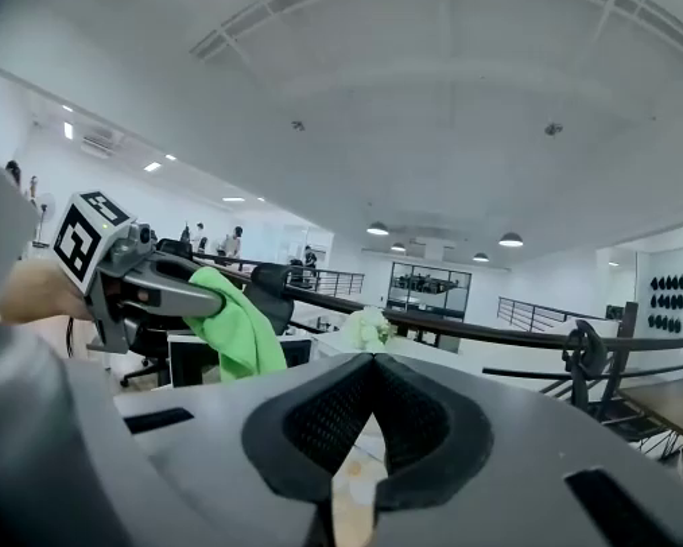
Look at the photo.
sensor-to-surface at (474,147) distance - 2.62 m
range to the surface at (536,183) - 2.77 m
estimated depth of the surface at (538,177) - 2.58 m
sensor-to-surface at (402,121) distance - 2.58 m
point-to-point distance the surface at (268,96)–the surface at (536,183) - 5.24 m
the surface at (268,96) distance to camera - 2.42 m
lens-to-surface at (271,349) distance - 0.24 m
